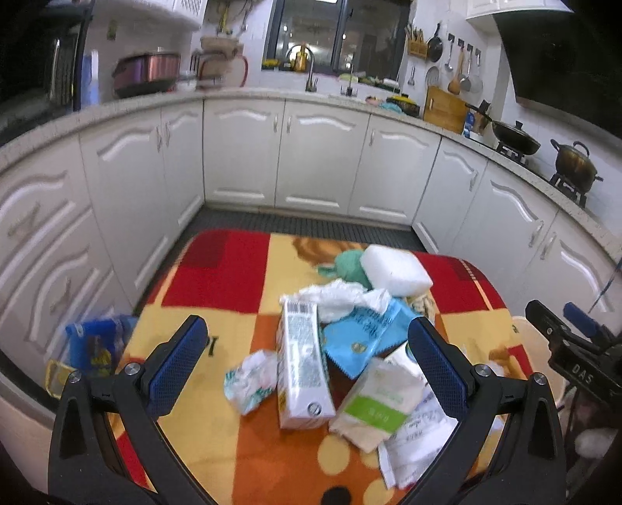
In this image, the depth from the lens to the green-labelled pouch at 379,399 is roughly 16.5 cm.
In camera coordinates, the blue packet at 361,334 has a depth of 23.6 cm.
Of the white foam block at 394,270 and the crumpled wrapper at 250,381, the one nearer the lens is the crumpled wrapper.
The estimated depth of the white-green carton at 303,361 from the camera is 18.3 cm.
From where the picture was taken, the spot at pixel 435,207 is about 124.3 cm away.
